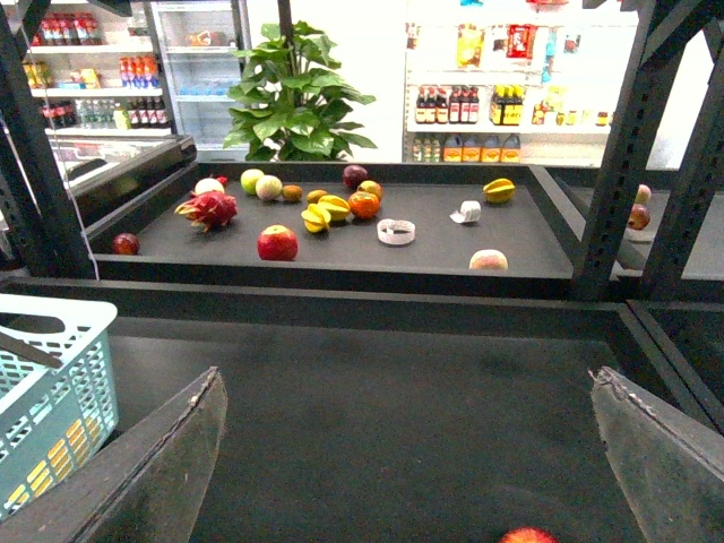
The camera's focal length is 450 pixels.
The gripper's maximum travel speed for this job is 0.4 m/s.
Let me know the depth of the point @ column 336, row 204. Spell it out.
one hundred twenty-eight centimetres
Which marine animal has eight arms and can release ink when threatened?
The octopus
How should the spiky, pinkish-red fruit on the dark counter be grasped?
Gently, avoiding crushing its soft spikes
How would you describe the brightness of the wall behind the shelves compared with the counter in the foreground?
The back wall is very bright, whereas the counter in the foreground is dark.
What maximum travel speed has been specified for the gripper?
0.4 m/s
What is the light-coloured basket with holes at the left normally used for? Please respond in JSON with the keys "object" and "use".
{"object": "basket", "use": "holding and carrying items"}
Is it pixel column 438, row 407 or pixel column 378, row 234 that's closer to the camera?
pixel column 438, row 407
